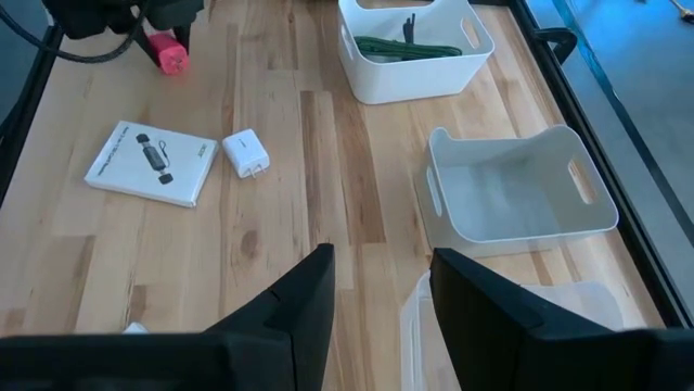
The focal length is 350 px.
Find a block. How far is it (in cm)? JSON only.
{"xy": [168, 51], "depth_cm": 42.0}
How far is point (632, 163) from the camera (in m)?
1.796
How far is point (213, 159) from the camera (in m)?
0.419
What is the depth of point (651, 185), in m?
1.746
